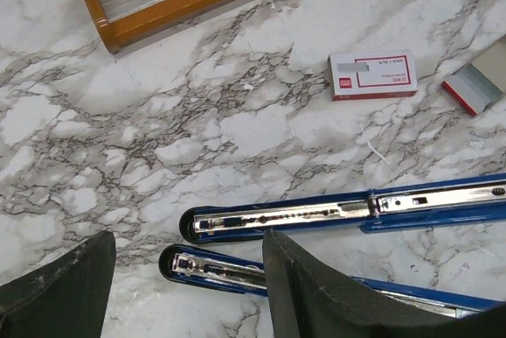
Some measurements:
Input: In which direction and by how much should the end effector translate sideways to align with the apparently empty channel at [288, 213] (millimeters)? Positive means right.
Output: 66
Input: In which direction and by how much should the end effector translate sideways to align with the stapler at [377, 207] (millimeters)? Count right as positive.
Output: 130
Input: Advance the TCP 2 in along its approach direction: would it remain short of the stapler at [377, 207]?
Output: Yep
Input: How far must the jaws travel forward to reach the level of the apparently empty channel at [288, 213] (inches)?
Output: 3.2
